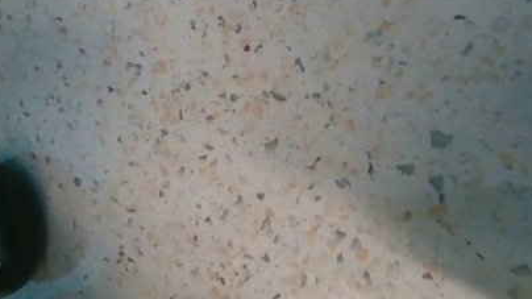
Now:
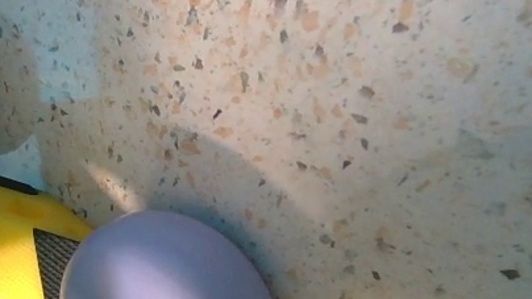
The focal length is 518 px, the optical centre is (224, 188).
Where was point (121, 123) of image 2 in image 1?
[187, 282]
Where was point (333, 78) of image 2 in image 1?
[374, 296]
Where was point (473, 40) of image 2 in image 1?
[477, 297]
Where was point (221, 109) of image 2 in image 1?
[280, 295]
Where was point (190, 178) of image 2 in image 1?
out of view
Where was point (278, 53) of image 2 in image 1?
[333, 268]
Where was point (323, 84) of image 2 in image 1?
[366, 298]
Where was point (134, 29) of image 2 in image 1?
[213, 218]
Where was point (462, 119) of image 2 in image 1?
out of view
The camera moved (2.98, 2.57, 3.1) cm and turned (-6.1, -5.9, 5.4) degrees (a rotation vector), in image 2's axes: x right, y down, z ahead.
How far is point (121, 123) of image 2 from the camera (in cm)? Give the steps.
Match in image 1: (187, 282)
Lens distortion: small
Corrected for the turn = (187, 282) rotated by (6.1, 5.9, -5.4) degrees = (247, 226)
Parallax in x = 247 - 121 = 126 px
Pixels from centre = 247 - 224 = 23 px
Depth = (focal length * move right - pixels from centre * move ahead) / parallax = (518 * 2.98 - 23 * 3.1) / 126 = (1543.64 - 71.3) / 126 = 1472.34 / 126 = 11.7 cm
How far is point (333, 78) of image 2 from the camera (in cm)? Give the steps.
Match in image 1: (374, 296)
Lens distortion: small
Corrected for the turn = (374, 296) rotated by (6.1, 5.9, -5.4) degrees = (438, 225)
Parallax in y = 225 - 78 = 147 px
Pixels from centre = 225 - 188 = 37 px
Depth = (focal length * move down - pixels from centre * move ahead) / parallax = (518 * 2.57 - 37 * 3.1) / 147 = (1331.26 - 114.7) / 147 = 1216.56 / 147 = 8.3 cm
